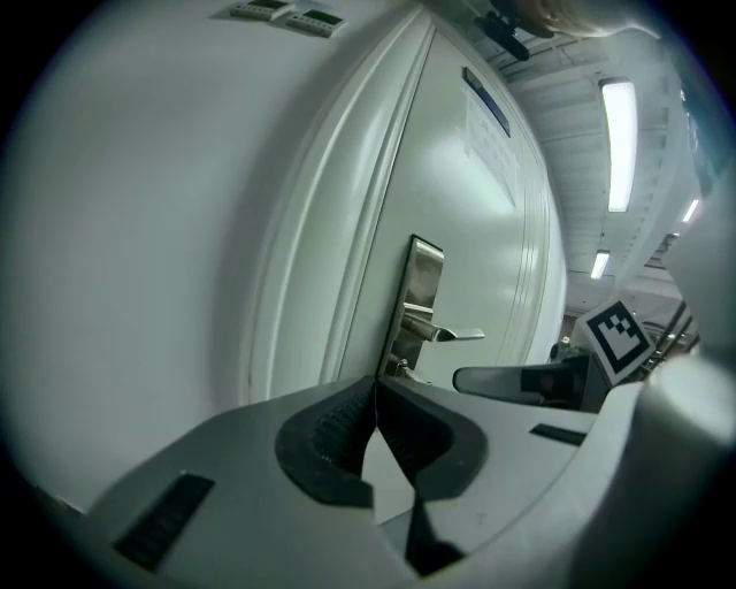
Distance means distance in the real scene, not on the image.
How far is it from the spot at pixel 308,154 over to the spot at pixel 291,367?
22.4 centimetres
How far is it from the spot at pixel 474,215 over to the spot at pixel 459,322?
23.0 centimetres
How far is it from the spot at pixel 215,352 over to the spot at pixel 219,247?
10.4 centimetres
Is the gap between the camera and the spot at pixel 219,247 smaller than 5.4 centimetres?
No
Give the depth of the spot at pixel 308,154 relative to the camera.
14.2 centimetres
